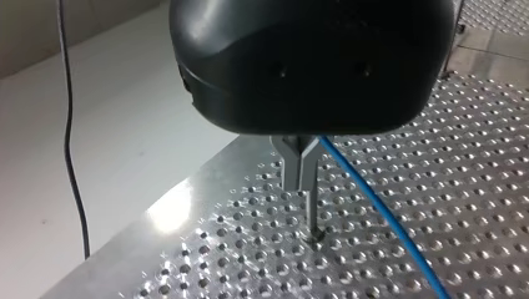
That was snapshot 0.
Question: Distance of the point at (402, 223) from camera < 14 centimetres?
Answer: No

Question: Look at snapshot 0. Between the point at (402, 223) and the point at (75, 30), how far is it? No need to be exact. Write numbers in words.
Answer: Two hundred fifty-seven centimetres

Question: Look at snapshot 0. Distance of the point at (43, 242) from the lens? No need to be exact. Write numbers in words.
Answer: One hundred nineteen centimetres

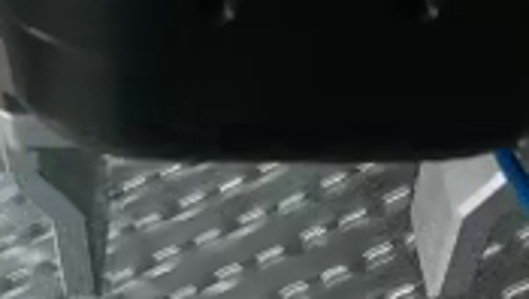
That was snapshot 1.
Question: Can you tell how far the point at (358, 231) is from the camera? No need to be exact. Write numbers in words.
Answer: Twenty-eight centimetres

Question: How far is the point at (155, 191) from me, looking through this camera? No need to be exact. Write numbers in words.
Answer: Twenty-nine centimetres

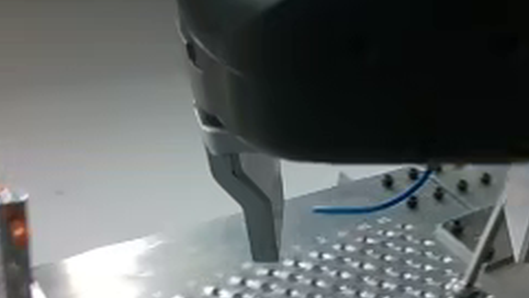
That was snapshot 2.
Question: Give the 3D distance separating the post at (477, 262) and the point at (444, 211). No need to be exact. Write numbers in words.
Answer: Ten centimetres

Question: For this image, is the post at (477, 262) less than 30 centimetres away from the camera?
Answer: No

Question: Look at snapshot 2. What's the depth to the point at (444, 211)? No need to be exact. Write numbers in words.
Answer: Fifty centimetres

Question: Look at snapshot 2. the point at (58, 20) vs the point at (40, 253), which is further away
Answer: The point at (58, 20)

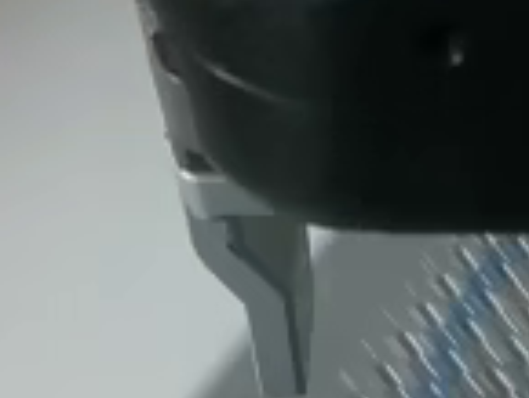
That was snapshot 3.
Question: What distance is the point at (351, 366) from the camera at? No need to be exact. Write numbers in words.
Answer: Forty-four centimetres

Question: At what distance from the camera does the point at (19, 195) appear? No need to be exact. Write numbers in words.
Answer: Fifty-five centimetres

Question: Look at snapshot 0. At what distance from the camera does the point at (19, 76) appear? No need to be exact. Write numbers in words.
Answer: Two hundred ten centimetres

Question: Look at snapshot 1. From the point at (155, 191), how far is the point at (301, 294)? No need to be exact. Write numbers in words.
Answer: Six centimetres

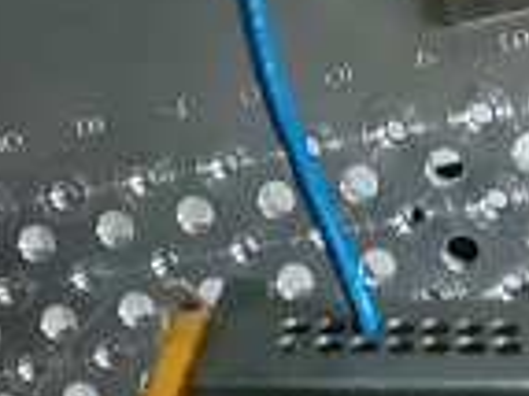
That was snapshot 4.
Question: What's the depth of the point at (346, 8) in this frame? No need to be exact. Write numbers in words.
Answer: Twenty-six centimetres

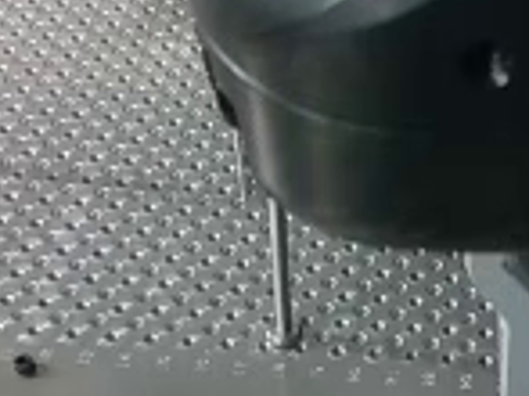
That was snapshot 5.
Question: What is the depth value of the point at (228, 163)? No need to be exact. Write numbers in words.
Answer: Seventy centimetres

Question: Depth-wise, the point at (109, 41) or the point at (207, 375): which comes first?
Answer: The point at (207, 375)

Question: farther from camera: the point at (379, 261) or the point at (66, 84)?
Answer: The point at (66, 84)

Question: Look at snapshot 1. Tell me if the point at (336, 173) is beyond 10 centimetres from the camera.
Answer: Yes

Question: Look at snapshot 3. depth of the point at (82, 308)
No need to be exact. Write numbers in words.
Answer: Forty-eight centimetres

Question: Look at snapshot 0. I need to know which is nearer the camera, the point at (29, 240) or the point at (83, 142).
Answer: The point at (29, 240)

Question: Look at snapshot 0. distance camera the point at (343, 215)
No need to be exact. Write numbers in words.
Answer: Thirty-one centimetres

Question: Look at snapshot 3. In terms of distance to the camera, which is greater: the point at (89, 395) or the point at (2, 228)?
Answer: The point at (2, 228)

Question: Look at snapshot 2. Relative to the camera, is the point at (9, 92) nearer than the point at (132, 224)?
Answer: No

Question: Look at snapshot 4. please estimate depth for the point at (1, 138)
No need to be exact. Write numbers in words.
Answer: Twenty-eight centimetres

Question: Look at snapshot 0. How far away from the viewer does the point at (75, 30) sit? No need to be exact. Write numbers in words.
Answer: Two hundred thirty-four centimetres

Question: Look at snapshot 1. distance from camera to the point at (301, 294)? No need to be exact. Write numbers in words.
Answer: Twenty-seven centimetres

